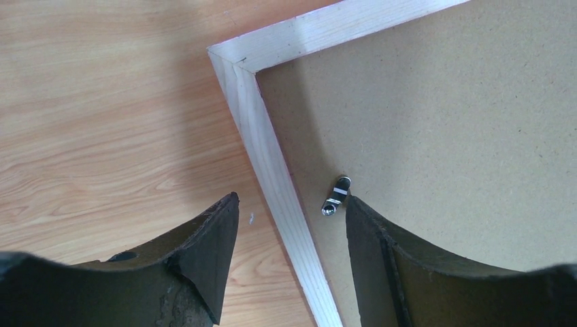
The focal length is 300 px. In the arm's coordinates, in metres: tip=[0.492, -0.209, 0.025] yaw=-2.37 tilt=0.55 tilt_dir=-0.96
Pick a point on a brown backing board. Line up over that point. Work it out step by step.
Brown backing board: pixel (427, 109)
Going straight down, the gripper lands at: (290, 197)
Error right in the image ~ 0.067 m
Error up in the image ~ 0.045 m
Image right, in the arm's axes = (cos(yaw), sin(yaw)) = (cos(-2.37), sin(-2.37)) = (-0.717, -0.697)
Image up, in the arm's axes = (-sin(yaw), cos(yaw)) = (0.697, -0.717)
Move = error right * image right + error up * image up = 0.067 * (-0.717, -0.697) + 0.045 * (0.697, -0.717) = (-0.017, -0.079) m
Goal = tip + move = (0.492, -0.209) + (-0.017, -0.079) = (0.475, -0.288) m
Distance to move = sqrt((-0.017)**2 + (-0.079)**2) = 0.081 m
Lined up before moving (within 0.02 m)? 0.081 >= 0.02, so no
